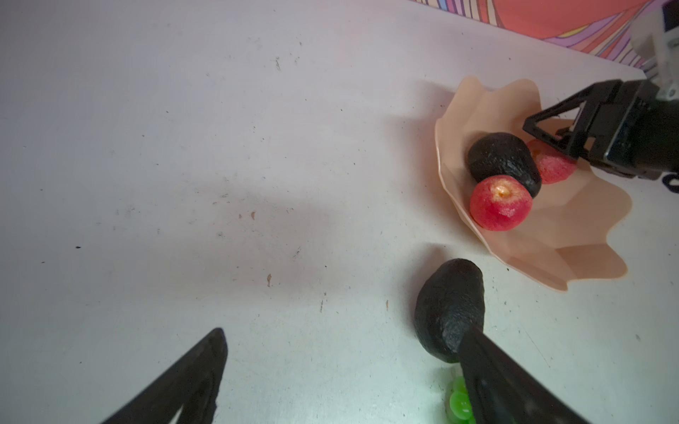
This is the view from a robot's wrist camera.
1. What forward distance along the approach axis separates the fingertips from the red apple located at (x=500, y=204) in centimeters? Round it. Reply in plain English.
The red apple located at (x=500, y=204): 16 centimeters.
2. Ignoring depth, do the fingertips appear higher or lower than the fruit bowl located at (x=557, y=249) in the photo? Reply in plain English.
In the photo, the fingertips appear lower than the fruit bowl located at (x=557, y=249).
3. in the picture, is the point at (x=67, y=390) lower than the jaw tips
Yes.
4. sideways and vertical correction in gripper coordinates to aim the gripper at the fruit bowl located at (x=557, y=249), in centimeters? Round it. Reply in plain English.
The gripper should go 26 centimeters right and 8 centimeters down.
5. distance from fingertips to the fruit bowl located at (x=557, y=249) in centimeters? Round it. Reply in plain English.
Estimated at 32 centimeters.
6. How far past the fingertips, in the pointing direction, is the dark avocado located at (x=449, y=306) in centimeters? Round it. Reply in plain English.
About 9 centimeters along the axis.
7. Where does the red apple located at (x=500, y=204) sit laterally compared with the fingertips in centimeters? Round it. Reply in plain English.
It comes to 17 centimeters right.
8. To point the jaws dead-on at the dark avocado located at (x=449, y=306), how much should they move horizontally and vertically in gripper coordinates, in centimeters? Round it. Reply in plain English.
Shift 10 centimeters right and 8 centimeters down.
